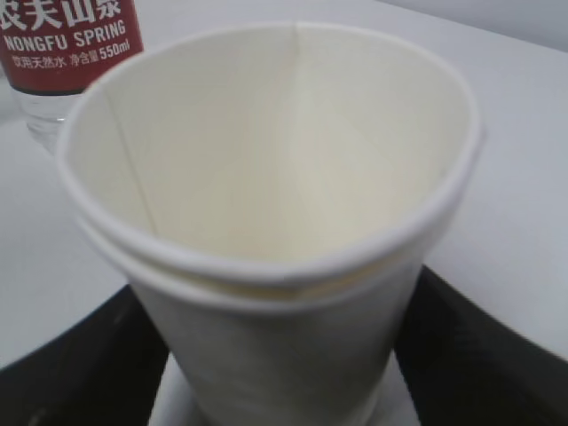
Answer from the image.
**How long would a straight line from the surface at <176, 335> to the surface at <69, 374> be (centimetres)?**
1.7 cm.

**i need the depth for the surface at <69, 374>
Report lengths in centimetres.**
6.9 cm.

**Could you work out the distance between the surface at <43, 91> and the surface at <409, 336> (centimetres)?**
17.9 cm.

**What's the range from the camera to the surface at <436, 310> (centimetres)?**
9.2 cm.

